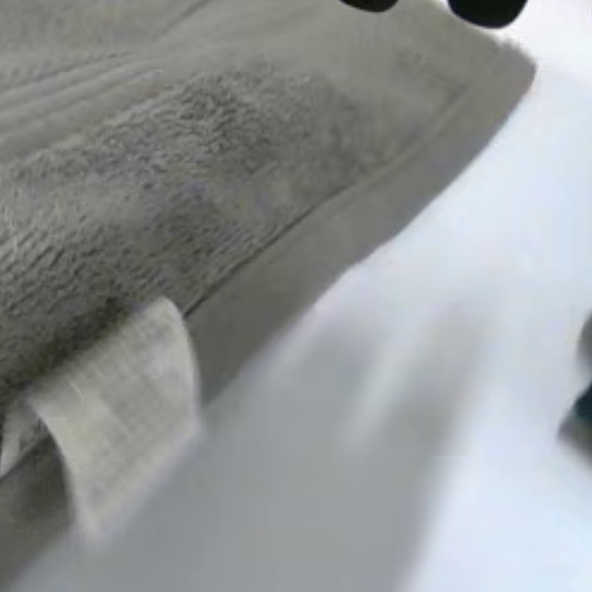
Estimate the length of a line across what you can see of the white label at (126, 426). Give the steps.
Physical size: about 3.2 cm
Opposite edges: (61, 366), (172, 469)
Apparent size = sqrt((172 - 61)^2 + (469 - 366)^2) = 151 px
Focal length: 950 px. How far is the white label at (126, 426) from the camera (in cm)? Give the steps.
Depth = focal length * physical size / apparent size = 950 * 3.2 / 151 = 20.1 cm
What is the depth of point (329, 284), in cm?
26.4
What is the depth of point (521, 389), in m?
0.261
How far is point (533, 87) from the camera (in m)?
0.433
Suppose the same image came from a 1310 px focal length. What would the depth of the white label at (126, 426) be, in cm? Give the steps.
Depth = focal length * physical size / apparent size = 1310 * 3.2 / 151 = 27.8 cm
